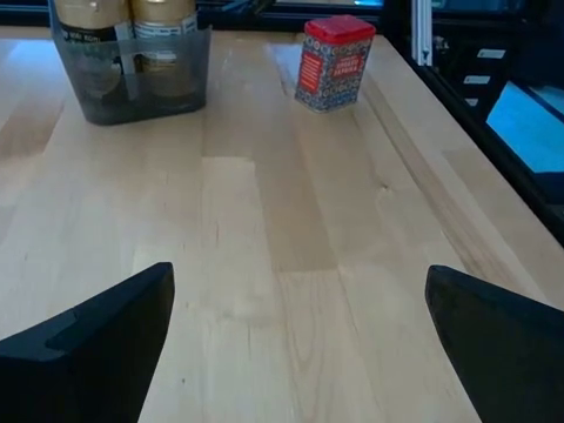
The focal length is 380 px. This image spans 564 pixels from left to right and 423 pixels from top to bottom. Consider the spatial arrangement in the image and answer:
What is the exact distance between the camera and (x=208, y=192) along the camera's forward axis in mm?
312

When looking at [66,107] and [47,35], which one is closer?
[66,107]

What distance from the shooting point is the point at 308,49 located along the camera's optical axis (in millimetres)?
392

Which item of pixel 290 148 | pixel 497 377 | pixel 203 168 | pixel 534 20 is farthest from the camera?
pixel 534 20

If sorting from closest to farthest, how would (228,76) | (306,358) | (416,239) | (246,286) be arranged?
(306,358)
(246,286)
(416,239)
(228,76)

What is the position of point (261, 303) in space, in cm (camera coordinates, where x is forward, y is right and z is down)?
(24.5, -1.4, 6.0)

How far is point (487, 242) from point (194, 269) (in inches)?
8.95

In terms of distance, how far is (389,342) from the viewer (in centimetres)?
23.7

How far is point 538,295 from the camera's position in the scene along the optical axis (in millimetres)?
278

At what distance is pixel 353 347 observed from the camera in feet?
0.761

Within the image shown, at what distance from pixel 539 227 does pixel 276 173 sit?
0.224 meters

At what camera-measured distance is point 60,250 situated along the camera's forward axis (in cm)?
25.4

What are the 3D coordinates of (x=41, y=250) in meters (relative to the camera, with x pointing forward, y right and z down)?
(0.252, -0.168, 0.027)

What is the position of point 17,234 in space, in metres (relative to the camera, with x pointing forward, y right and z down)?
(0.259, -0.191, 0.016)

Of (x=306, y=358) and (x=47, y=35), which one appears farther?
(x=47, y=35)

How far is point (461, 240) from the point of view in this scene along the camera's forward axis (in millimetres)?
307

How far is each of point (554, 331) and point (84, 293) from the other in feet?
0.794

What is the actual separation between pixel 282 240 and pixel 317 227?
0.032 m

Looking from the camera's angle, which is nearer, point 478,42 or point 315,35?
point 315,35

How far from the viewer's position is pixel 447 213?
0.327m

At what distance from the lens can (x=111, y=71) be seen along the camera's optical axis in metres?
0.330

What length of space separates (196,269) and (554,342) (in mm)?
218

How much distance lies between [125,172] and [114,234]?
0.235 ft
